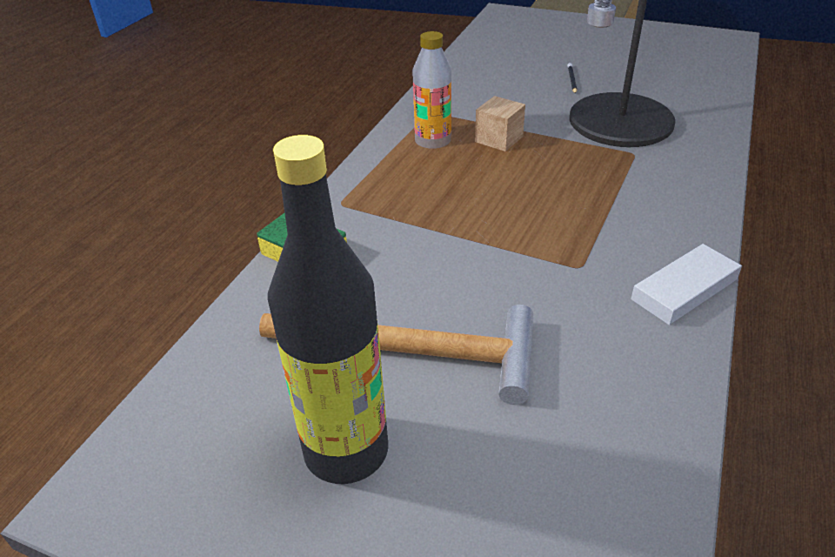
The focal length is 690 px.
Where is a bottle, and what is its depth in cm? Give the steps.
Pixel: (432, 93)
Endpoints: (432, 31), (432, 148)
Size in the image = 148 - 31 = 117 px
True size: about 16.1 cm
Depth = focal length * true size / size in the image = 690 * 16.1 / 117 = 94.9 cm
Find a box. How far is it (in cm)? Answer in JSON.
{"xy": [685, 283], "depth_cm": 73.4}
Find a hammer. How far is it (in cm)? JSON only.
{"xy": [465, 348], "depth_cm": 67.0}
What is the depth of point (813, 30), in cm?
318.2
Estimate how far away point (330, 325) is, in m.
0.463
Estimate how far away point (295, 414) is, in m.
0.550
